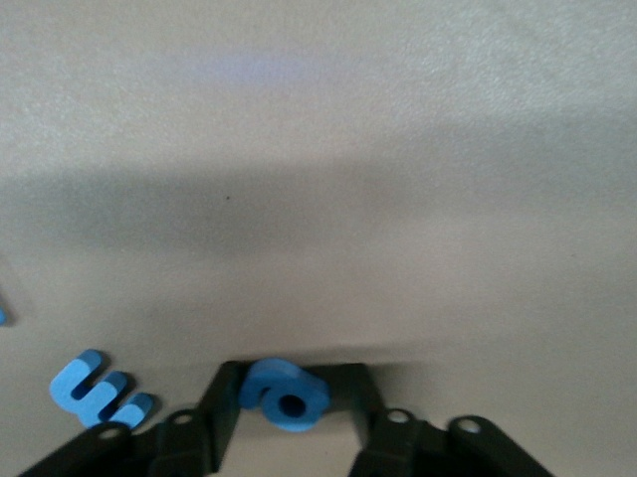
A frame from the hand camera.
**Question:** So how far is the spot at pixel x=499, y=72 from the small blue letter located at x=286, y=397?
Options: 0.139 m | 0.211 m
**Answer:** 0.139 m

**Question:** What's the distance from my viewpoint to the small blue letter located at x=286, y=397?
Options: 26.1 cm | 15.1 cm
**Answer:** 15.1 cm

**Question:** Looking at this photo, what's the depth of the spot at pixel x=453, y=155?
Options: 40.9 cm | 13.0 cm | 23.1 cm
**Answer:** 13.0 cm

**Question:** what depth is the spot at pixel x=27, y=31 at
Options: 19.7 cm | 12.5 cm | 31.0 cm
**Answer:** 12.5 cm

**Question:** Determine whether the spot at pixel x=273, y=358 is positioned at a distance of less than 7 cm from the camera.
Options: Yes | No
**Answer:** No

